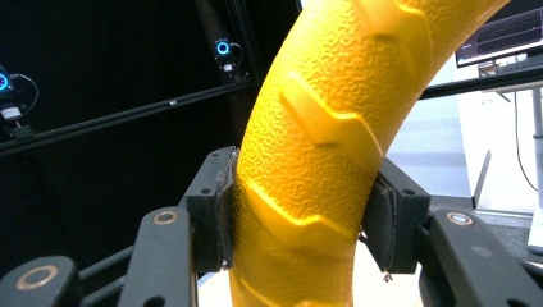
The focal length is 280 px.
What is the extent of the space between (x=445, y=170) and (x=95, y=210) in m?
1.77

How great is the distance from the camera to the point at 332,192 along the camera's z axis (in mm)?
72

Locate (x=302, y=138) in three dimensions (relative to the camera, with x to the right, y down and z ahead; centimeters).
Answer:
(0.8, -0.4, 6.9)

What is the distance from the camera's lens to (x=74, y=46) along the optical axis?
1038mm

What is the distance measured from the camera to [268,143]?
2.91 inches

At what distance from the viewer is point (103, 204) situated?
1.15 metres

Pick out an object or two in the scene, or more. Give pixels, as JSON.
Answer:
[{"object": "yellow ring", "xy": [320, 147]}]

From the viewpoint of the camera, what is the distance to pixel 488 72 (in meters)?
1.25

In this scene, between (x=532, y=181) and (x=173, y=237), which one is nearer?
(x=173, y=237)

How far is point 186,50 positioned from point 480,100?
156.0cm

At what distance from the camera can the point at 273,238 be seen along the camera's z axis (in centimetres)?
7.7

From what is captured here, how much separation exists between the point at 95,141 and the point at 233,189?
124.0 centimetres

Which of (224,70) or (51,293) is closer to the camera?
(51,293)

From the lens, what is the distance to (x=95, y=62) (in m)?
1.09

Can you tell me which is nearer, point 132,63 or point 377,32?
point 377,32

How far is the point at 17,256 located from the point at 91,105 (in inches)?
23.26

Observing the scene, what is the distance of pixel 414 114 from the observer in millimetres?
1587

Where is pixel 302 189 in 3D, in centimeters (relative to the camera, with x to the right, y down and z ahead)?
(0.8, 0.9, 7.2)
